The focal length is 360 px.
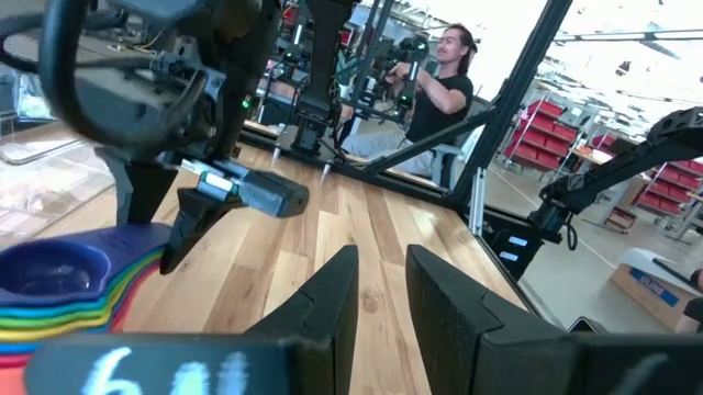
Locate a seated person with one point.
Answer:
(433, 89)

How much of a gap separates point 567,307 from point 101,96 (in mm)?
3029

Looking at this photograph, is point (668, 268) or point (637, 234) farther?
point (637, 234)

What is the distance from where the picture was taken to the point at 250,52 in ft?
0.765

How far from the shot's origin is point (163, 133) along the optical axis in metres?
0.180

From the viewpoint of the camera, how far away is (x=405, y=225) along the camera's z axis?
0.634 m

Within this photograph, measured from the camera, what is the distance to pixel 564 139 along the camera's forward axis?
4.282 meters

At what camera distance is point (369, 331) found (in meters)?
0.353

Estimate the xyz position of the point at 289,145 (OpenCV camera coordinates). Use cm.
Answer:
(-13.7, -11.7, 75.2)

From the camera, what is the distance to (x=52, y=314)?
173 mm

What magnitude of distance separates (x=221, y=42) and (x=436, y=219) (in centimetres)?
57.3

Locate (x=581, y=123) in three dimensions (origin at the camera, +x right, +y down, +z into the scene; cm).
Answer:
(271.3, -92.4, 420.4)

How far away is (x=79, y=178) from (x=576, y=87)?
494.3 centimetres

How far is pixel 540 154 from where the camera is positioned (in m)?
4.387

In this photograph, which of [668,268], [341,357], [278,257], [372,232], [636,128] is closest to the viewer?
[341,357]

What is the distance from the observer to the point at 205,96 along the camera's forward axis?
0.712ft

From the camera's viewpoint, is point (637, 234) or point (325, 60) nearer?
point (325, 60)

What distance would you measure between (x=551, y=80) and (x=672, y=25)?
119.0 cm
